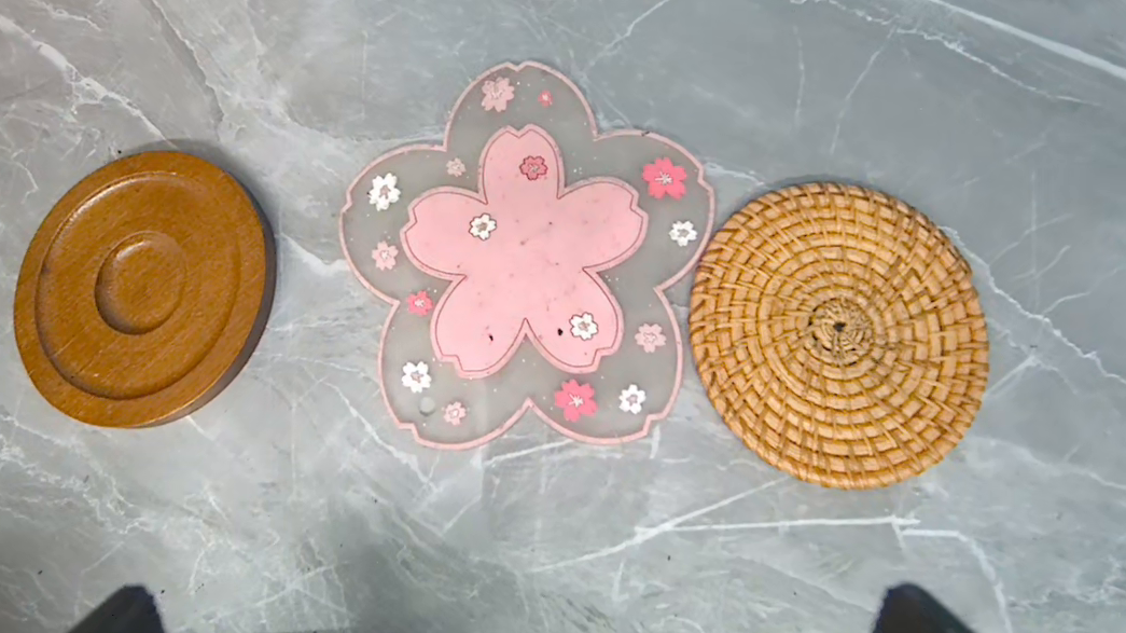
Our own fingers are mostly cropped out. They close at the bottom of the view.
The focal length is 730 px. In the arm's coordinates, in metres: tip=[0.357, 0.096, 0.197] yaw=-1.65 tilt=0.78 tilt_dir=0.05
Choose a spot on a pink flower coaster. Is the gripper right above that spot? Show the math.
Pink flower coaster: pixel (525, 253)
Spot straight below the gripper: (571, 512)
Error right in the picture ≈ -0.015 m
Error up in the picture ≈ 0.093 m
Picture right, in the arm's axes = (cos(yaw), sin(yaw)) = (cos(-1.65), sin(-1.65)) = (-0.079, -0.997)
Picture up, in the arm's axes = (-sin(yaw), cos(yaw)) = (0.997, -0.079)
Move = error right × picture right + error up × picture up = -0.015 × (-0.079, -0.997) + 0.093 × (0.997, -0.079) = (0.094, 0.008) m
New position = tip + move = (0.357, 0.096) + (0.094, 0.008) = (0.451, 0.104) m
Length of the move = √(0.094² + 0.008²) = 0.094 m
Lined up (within 0.02 m)? 0.094 ≥ 0.02, so no
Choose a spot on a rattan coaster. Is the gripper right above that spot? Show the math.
Rattan coaster: pixel (839, 333)
Spot straight below the gripper: (571, 512)
Error right in the picture ≈ 0.104 m
Error up in the picture ≈ 0.059 m
Picture right, in the arm's axes = (cos(yaw), sin(yaw)) = (cos(-1.65), sin(-1.65)) = (-0.079, -0.997)
Picture up, in the arm's axes = (-sin(yaw), cos(yaw)) = (0.997, -0.079)
Move = error right × picture right + error up × picture up = 0.104 × (-0.079, -0.997) + 0.059 × (0.997, -0.079) = (0.051, -0.108) m
New position = tip + move = (0.357, 0.096) + (0.051, -0.108) = (0.408, -0.012) m
Length of the move = √(0.051² + (-0.108)²) = 0.119 m
Lined up (within 0.02 m)? 0.119 ≥ 0.02, so no
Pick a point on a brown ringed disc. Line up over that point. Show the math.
Brown ringed disc: pixel (142, 287)
Spot straight below the gripper: (571, 512)
Error right in the picture ≈ -0.178 m
Error up in the picture ≈ 0.084 m
Picture right, in the arm's axes = (cos(yaw), sin(yaw)) = (cos(-1.65), sin(-1.65)) = (-0.079, -0.997)
Picture up, in the arm's axes = (-sin(yaw), cos(yaw)) = (0.997, -0.079)
Move = error right × picture right + error up × picture up = -0.178 × (-0.079, -0.997) + 0.084 × (0.997, -0.079) = (0.098, 0.171) m
New position = tip + move = (0.357, 0.096) + (0.098, 0.171) = (0.455, 0.267) m
Length of the move = √(0.098² + 0.171²) = 0.197 m
Lined up before the move (within 0.02 m)? 0.197 ≥ 0.02, so no
